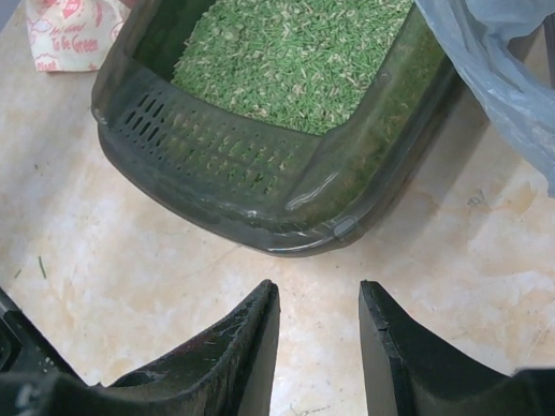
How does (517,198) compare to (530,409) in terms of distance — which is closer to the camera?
(530,409)

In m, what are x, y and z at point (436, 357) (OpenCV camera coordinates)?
(0.029, 0.027, 0.081)

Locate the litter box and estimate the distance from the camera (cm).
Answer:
(232,169), 28.3 cm

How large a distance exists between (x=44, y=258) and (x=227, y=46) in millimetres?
264

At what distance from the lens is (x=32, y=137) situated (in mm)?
537

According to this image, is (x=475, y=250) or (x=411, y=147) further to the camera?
(x=475, y=250)

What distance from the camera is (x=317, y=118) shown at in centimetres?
33.7

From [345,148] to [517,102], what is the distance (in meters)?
0.12

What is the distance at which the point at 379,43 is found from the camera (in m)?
0.34

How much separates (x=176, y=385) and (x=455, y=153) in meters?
0.26

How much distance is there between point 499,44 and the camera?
0.13 metres

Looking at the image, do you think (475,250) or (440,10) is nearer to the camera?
(440,10)

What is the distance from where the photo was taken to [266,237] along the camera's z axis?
264 millimetres

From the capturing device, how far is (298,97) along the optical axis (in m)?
0.35

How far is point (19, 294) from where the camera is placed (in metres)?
0.47

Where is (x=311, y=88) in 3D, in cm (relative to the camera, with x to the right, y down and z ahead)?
(2.6, -8.8, 34.5)

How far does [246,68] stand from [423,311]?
23.5 centimetres

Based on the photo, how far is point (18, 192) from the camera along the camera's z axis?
1.703 feet
